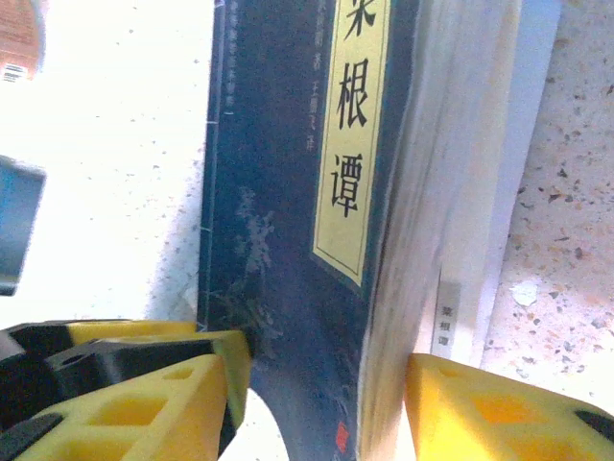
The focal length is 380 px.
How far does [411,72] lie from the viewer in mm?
79

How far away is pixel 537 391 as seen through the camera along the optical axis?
0.070 metres

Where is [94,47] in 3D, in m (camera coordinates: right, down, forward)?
(-0.126, -0.110, 0.218)

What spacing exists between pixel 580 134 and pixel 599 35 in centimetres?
2.8

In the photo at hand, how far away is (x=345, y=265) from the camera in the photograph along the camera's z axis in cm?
10.2

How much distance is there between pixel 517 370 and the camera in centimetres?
12.7

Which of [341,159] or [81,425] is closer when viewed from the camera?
[81,425]

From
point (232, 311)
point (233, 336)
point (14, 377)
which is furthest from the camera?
point (232, 311)

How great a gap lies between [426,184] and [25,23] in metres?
0.283

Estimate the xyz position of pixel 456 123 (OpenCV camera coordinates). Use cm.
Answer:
(3.2, -2.4, 8.2)

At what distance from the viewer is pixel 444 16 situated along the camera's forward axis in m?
0.075

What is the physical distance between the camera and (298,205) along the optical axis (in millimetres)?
128

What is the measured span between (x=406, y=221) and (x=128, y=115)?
0.187 metres

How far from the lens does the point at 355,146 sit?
0.096 m

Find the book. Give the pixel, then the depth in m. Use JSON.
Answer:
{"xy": [279, 192], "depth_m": 0.140}

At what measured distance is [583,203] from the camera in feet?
0.370

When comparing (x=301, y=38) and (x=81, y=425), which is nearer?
(x=81, y=425)

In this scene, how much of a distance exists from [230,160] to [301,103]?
0.053 m
